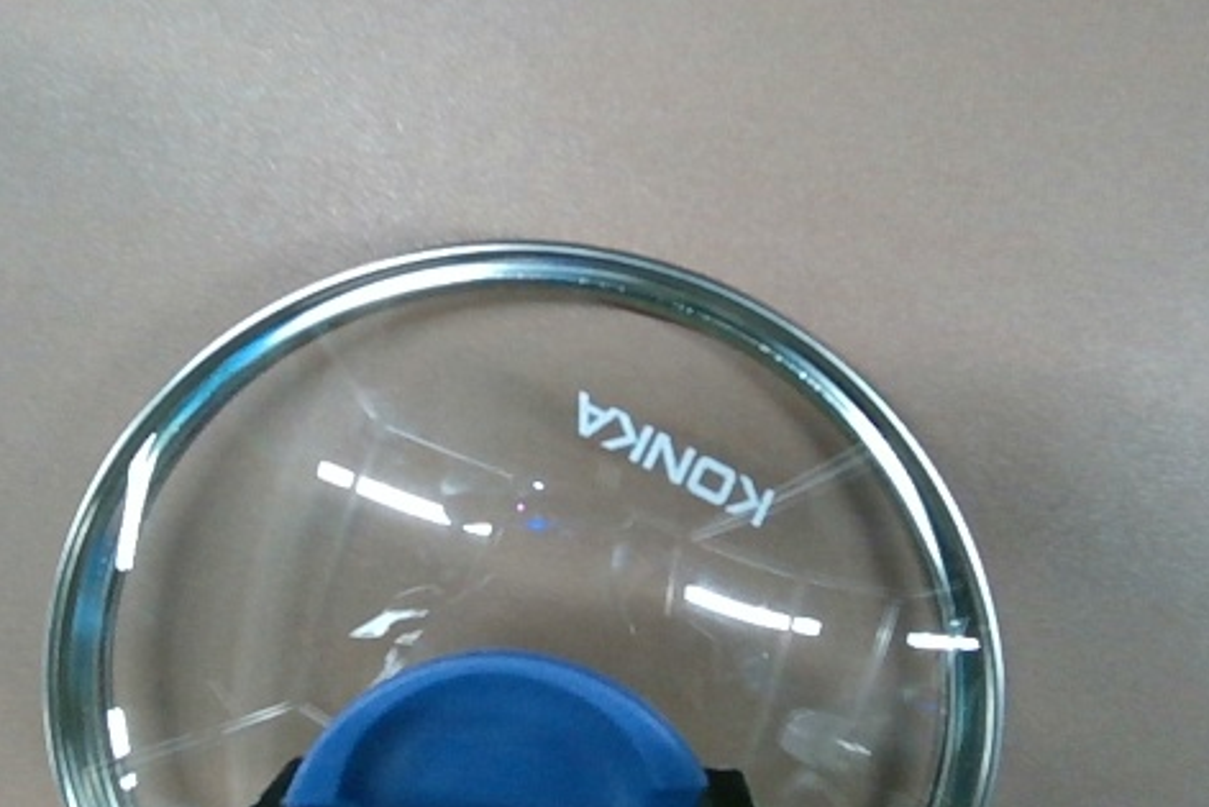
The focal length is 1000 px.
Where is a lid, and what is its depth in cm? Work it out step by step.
Pixel: (564, 452)
Endpoints: (68, 550), (989, 606)
Apparent size = sqrt((989 - 68)**2 + (606 - 550)**2) = 923 px
Physical size ~ 16.7 cm
Distance from the camera = focal length * physical size / apparent size = 1000 * 16.7 / 923 = 18.1 cm
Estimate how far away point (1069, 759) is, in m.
0.195
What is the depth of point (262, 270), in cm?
18.8
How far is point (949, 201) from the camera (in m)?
0.179
